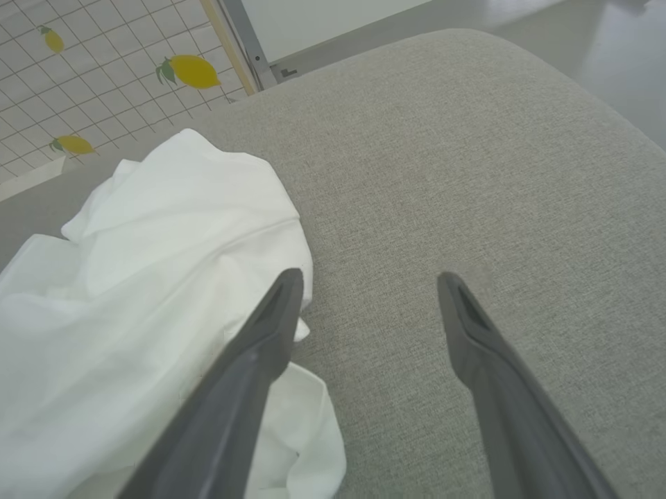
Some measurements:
Input: Compare the depth of pixel (4, 116) and pixel (250, 131); which is closer to the camera?
A) pixel (4, 116)
B) pixel (250, 131)
Output: B
Input: Could you estimate how far pixel (549, 373) is from the camera?
A) 16.4 cm
B) 10.8 cm
Output: A
Input: Pixel (445, 156) is how far from the camera?
A) 11.5 cm
B) 25.1 cm
Output: B
Input: checking depth order, pixel (381, 194) or pixel (348, 129) nearer the camera?
A) pixel (381, 194)
B) pixel (348, 129)
Output: A
Input: Pixel (348, 129) to pixel (250, 131), how far?
A) 3.7 cm
B) 9.5 cm
C) 6.0 cm
Output: B
Input: Where along the depth axis is pixel (374, 145), counting from the camera?
A) 55.0 cm
B) 227.6 cm
C) 27.1 cm
D) 111.9 cm
Output: C
